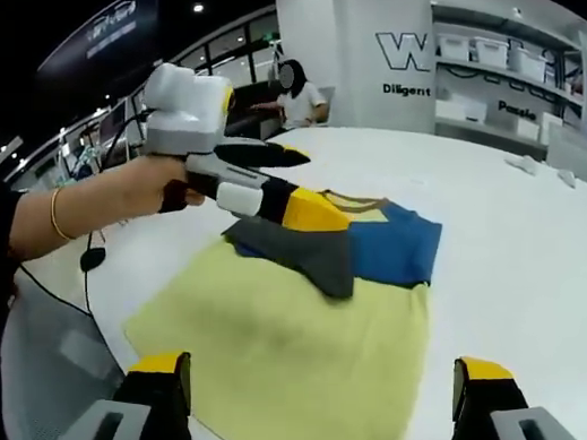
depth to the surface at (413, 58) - 1.9 m
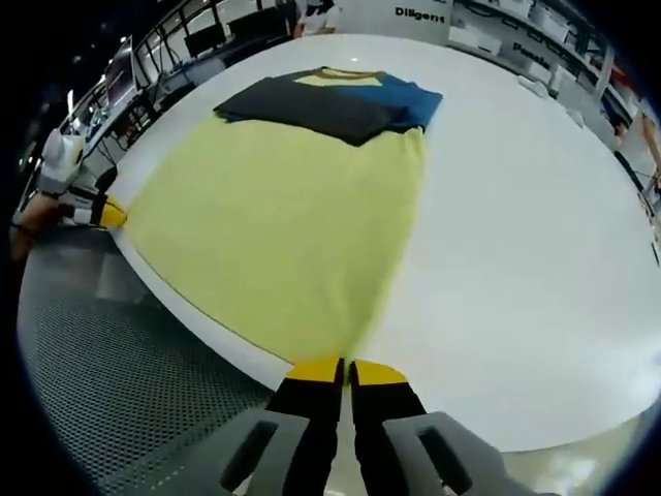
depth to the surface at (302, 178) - 0.2 m
